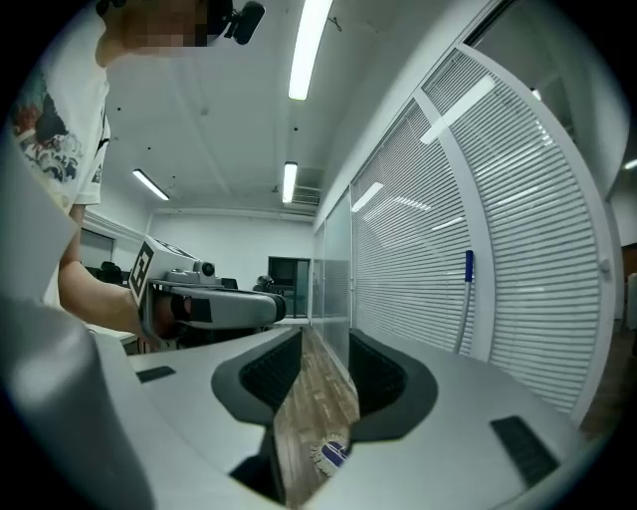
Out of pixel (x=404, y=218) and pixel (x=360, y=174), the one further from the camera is pixel (x=360, y=174).
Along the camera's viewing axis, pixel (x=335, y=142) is 2.57 m out.
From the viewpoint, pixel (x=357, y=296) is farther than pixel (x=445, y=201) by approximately 0.95 m.
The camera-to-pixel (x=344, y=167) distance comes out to 2.11 m.
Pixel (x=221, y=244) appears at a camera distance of 3.84 m.
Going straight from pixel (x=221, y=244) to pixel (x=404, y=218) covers 4.51 m.
